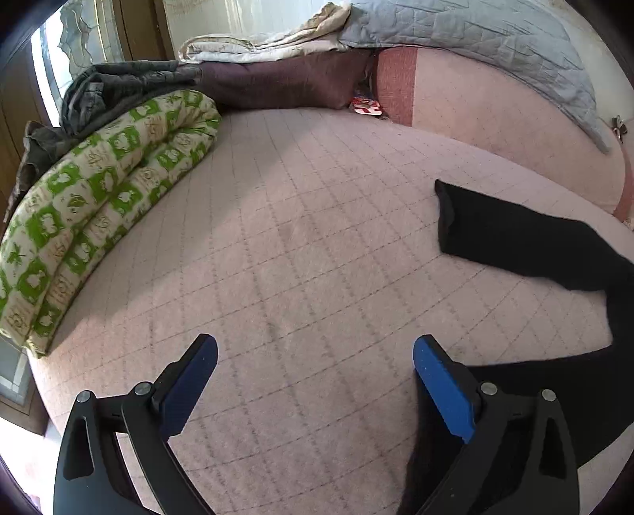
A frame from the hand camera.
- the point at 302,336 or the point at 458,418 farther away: The point at 302,336.
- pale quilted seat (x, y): 277,258
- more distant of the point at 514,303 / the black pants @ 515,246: The black pants @ 515,246.
